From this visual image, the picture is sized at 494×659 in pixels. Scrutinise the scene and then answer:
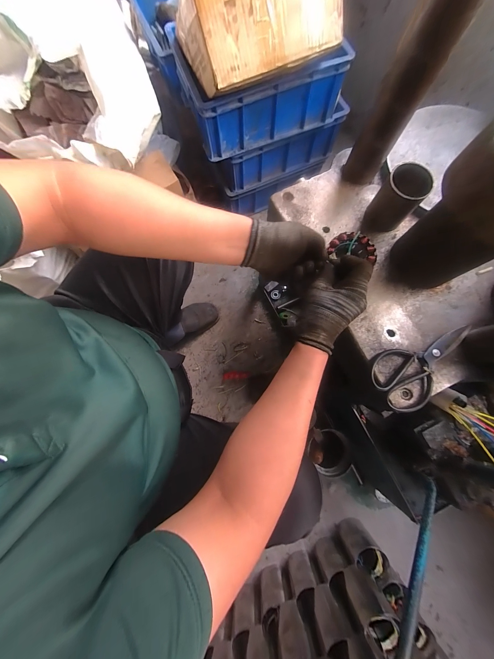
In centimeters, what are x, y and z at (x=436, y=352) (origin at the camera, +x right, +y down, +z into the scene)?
(32.0, 3.9, 39.4)

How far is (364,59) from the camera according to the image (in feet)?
3.037

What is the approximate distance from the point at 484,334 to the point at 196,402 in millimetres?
748

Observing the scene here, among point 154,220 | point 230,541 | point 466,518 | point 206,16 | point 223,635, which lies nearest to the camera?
point 230,541

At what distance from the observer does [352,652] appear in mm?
516

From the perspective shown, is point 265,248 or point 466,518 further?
point 466,518

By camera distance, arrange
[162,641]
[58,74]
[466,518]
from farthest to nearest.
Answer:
[466,518]
[58,74]
[162,641]

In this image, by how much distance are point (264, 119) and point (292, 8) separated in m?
0.193

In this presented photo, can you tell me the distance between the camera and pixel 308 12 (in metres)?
0.447

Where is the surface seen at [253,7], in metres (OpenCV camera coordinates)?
(0.012, -0.584, 0.424)

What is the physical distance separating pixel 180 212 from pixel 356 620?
0.895m

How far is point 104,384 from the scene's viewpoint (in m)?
0.272

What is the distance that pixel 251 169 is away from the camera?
756mm

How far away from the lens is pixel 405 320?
41.4cm

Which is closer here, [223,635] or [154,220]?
[154,220]

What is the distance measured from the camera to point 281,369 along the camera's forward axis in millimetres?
350

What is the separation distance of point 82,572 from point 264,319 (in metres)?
0.762

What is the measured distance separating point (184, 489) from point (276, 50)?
2.713ft

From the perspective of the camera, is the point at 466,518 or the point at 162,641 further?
the point at 466,518

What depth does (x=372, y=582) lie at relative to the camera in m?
0.612

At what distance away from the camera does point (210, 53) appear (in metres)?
0.448

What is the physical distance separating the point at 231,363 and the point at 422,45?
774mm

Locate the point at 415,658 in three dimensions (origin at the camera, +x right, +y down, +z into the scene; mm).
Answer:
(370, 721, 514)
